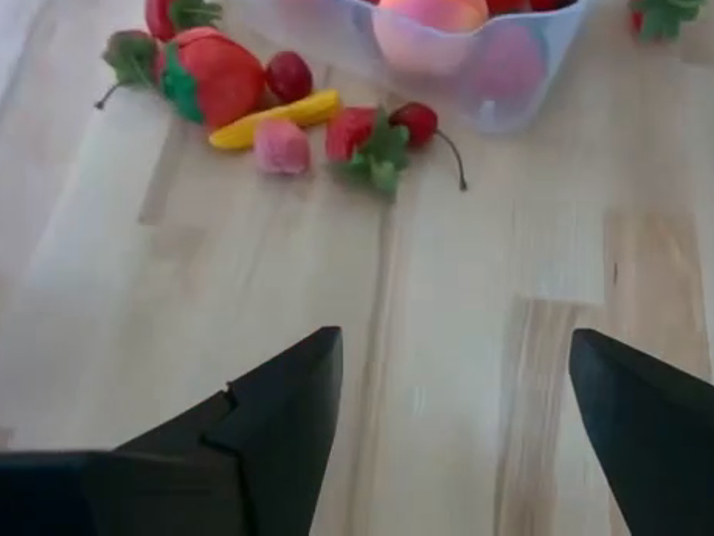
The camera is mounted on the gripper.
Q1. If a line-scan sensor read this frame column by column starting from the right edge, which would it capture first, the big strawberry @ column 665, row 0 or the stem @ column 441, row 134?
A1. the big strawberry

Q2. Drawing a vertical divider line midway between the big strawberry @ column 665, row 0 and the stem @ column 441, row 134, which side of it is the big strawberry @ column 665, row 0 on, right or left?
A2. right

